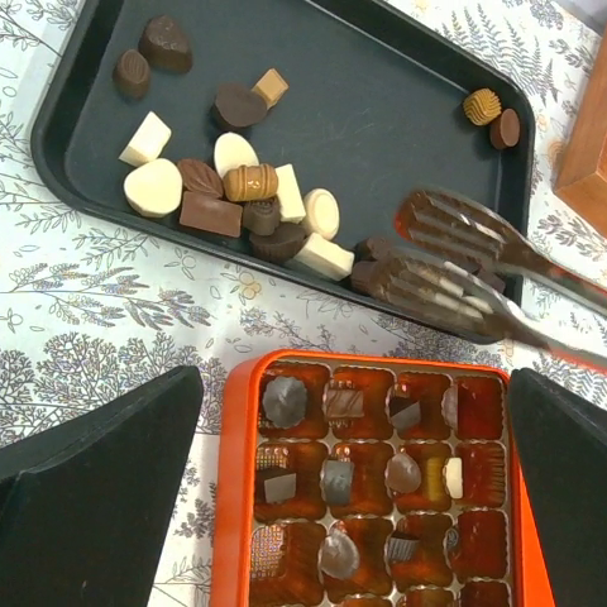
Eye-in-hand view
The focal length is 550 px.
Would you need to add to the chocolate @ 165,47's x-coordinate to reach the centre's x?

yes

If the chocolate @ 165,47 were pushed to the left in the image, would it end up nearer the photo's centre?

no

